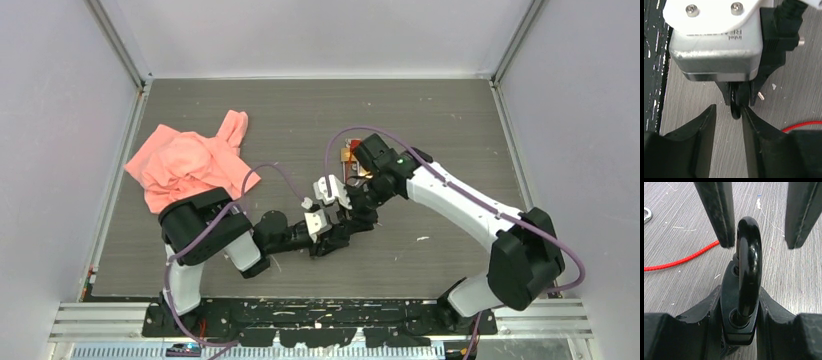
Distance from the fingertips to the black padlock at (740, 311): seven centimetres.
